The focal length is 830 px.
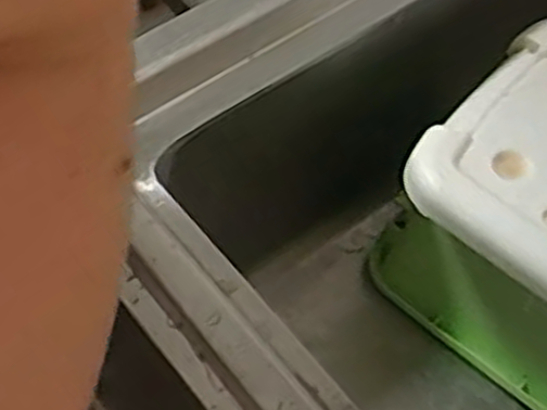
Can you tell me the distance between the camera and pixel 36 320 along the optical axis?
22.8cm

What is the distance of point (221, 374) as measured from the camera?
13.89 inches

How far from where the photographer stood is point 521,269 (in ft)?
1.527

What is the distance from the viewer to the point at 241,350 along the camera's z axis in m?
0.359

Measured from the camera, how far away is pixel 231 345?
36.0 centimetres

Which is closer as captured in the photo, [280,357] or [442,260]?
[280,357]

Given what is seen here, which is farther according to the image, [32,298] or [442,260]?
[442,260]

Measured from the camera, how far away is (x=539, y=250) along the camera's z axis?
0.464 meters

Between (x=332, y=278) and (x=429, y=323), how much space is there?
0.080 m

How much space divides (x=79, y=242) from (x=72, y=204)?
0.012 m

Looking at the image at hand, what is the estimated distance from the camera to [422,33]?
0.640m

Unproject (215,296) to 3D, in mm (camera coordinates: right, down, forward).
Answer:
(-27, 42, 375)

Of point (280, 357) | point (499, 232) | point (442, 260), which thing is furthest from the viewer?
point (442, 260)

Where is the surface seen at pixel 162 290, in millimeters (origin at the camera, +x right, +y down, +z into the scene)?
(-51, 39, 373)

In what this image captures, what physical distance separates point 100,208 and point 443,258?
1.181 feet

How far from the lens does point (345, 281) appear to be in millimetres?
630

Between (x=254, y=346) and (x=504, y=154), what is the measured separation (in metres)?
0.213

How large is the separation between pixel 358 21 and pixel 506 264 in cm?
18.4

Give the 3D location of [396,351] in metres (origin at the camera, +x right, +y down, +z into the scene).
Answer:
(0.088, 0.108, 0.611)

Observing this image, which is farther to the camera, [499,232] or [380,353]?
[380,353]

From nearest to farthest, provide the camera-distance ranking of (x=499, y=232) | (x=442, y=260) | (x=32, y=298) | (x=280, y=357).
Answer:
1. (x=32, y=298)
2. (x=280, y=357)
3. (x=499, y=232)
4. (x=442, y=260)

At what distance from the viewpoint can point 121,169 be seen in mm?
251

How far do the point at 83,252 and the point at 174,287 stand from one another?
137 mm
